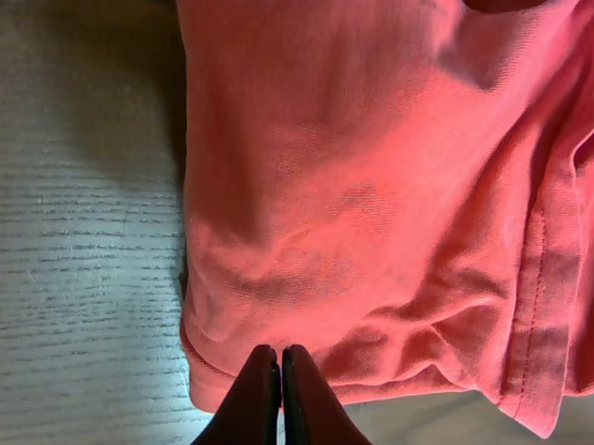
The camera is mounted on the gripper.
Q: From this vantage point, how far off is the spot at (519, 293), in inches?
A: 7.2 inches.
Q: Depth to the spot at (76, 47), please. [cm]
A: 12.6 centimetres.
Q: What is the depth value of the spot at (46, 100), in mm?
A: 128 millimetres.
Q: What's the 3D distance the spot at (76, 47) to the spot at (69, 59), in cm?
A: 0.4 centimetres.
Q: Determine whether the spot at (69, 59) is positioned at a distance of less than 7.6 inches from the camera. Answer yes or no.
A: Yes.
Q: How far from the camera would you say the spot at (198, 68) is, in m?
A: 0.121 metres.
